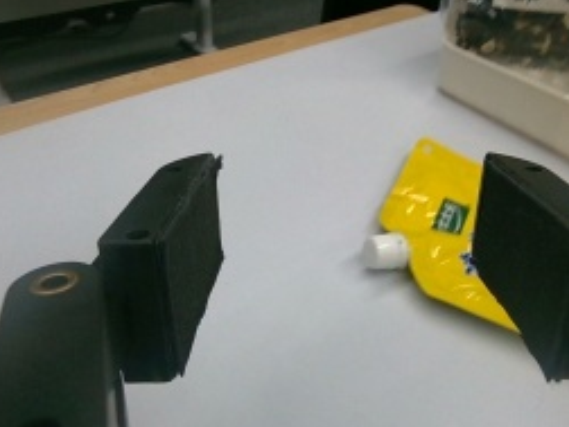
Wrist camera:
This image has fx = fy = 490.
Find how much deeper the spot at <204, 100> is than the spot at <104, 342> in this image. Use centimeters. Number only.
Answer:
36.4
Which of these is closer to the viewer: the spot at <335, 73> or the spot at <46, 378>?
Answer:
spot at <46, 378>
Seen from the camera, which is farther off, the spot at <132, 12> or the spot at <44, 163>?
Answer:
spot at <132, 12>
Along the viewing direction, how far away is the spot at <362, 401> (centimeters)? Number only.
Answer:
23.1
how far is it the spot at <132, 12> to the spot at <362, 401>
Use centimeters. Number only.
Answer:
222.9
